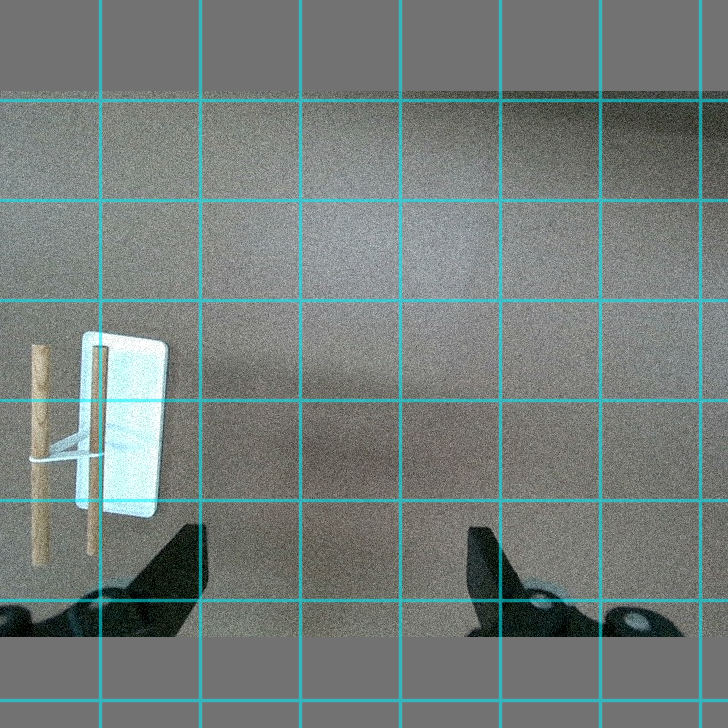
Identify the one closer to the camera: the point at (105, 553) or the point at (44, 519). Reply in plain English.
The point at (44, 519) is in front.
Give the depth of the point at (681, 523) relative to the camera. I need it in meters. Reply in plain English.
About 0.591 m.
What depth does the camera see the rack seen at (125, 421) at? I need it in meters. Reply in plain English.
The camera is 0.563 m from the rack seen at (125, 421).
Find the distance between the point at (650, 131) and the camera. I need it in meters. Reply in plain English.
0.512 m or so.
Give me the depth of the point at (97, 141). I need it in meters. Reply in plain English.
0.518 m, roughly.
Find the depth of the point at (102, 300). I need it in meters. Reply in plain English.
It's 0.548 m away.
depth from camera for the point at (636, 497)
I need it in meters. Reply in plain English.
Maybe 0.586 m.
